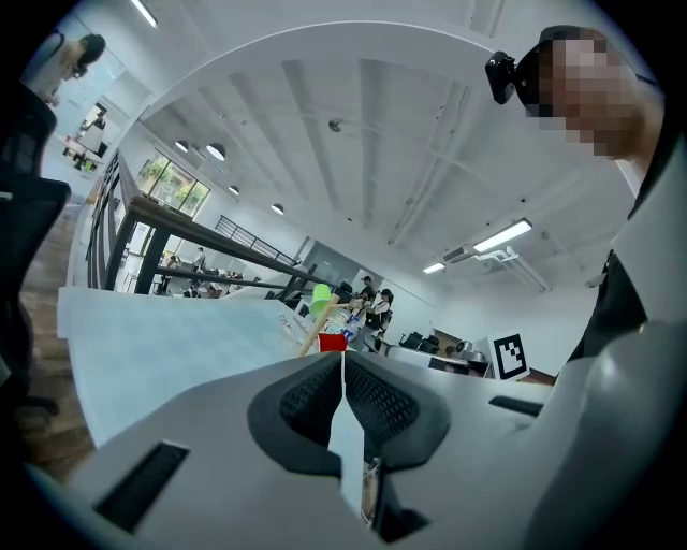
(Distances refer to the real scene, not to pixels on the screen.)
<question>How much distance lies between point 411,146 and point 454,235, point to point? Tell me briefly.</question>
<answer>Straight line: 2.56m.</answer>
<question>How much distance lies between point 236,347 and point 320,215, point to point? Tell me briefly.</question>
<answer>Straight line: 6.45m.</answer>
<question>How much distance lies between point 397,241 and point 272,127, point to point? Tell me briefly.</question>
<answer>Straight line: 5.23m.</answer>
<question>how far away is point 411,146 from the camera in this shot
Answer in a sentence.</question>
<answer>Its depth is about 2.33m.</answer>
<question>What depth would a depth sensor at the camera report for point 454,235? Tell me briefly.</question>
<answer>About 3.72m from the camera.</answer>
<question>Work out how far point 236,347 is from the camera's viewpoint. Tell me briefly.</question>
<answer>Approximately 0.47m.</answer>
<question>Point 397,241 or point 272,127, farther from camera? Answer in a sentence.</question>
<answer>My answer is point 397,241.</answer>
